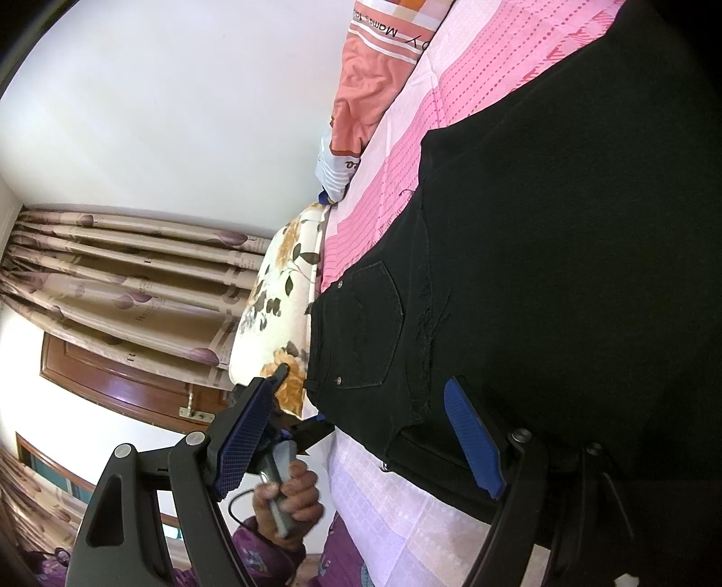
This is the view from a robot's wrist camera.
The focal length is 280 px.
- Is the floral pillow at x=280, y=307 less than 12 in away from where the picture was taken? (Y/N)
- N.
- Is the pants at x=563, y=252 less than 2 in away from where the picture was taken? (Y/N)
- N.
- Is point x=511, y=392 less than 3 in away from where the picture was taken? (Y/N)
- N.
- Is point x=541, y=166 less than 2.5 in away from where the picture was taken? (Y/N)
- N.
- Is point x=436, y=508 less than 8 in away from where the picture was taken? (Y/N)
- Y.
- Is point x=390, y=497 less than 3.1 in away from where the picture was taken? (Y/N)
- N.
